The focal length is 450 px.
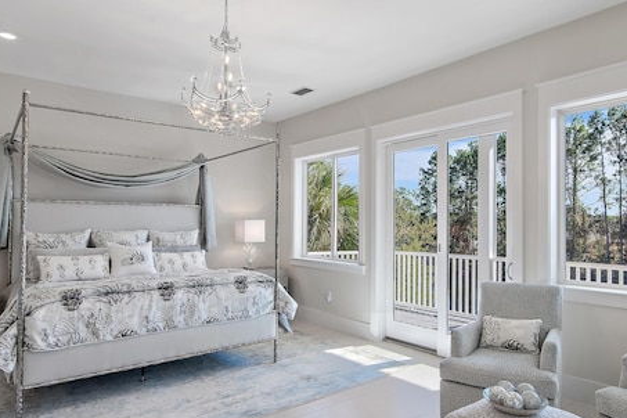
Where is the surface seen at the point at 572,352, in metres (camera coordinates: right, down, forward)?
(1.98, 1.09, 3.18)

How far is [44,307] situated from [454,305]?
3432 millimetres

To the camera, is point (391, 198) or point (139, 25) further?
point (391, 198)

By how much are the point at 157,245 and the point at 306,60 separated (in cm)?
274

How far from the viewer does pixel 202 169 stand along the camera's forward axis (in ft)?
19.8

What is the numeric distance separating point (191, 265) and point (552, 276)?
3718mm

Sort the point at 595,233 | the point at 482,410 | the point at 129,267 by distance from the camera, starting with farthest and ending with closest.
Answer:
the point at 129,267 > the point at 595,233 > the point at 482,410

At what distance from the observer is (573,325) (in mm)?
3187

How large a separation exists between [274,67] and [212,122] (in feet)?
4.58

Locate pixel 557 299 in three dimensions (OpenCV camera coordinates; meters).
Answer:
(1.74, 0.64, 3.00)

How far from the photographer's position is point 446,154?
445 centimetres

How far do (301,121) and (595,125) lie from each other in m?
3.93

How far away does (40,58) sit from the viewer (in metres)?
4.70

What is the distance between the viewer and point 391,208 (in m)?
5.08

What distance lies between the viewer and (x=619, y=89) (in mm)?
3023

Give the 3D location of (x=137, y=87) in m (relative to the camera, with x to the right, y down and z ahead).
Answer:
(-1.96, -1.36, 5.48)

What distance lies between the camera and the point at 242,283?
4.24 m

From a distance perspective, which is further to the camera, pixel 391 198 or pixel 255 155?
pixel 255 155

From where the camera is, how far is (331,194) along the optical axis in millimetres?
6142

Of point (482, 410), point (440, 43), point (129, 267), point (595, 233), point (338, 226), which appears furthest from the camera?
point (338, 226)

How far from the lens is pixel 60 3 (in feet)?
11.5

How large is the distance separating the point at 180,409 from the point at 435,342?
8.29ft

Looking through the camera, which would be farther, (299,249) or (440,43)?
(299,249)
